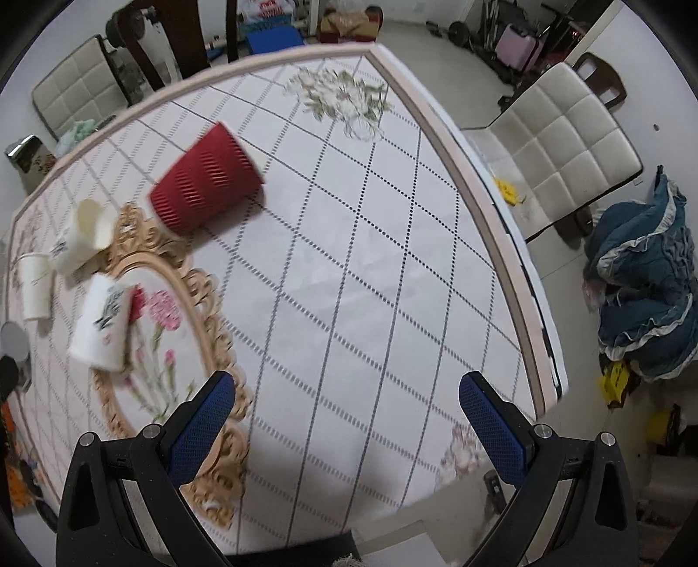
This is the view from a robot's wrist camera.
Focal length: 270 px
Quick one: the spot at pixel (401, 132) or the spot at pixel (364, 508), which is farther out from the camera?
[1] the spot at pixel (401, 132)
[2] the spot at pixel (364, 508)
[1]
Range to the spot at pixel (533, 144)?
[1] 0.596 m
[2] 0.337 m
[1]
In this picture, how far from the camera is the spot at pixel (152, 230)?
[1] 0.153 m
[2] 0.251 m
[2]
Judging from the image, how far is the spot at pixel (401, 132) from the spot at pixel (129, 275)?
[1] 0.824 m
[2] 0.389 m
[2]
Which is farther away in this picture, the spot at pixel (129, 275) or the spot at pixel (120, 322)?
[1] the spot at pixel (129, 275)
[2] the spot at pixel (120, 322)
[1]
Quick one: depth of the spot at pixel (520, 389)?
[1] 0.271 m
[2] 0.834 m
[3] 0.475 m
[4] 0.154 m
[1]
